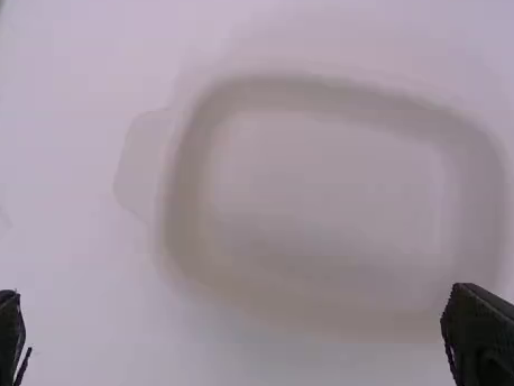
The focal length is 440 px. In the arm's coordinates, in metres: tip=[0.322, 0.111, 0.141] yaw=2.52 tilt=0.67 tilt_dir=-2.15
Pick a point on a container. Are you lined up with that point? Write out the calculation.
Container: pixel (333, 192)
Going straight down, the gripper lands at: (249, 270)
Error right in the image ≈ 0.053 m
Error up in the image ≈ 0.046 m
Image right, in the arm's axes = (cos(yaw), sin(yaw)) = (cos(2.52), sin(2.52)) = (-0.813, 0.582)
Image up, in the arm's axes = (-sin(yaw), cos(yaw)) = (-0.582, -0.813)
Move = error right * image right + error up * image up = 0.053 * (-0.813, 0.582) + 0.046 * (-0.582, -0.813) = (-0.070, -0.007) m
Target = tip + move = (0.322, 0.111) + (-0.070, -0.007) = (0.252, 0.104) m
Length of the move = sqrt((-0.070)^2 + (-0.007)^2) = 0.070 m
Lined up (within 0.02 m)? 0.070 >= 0.02, so no
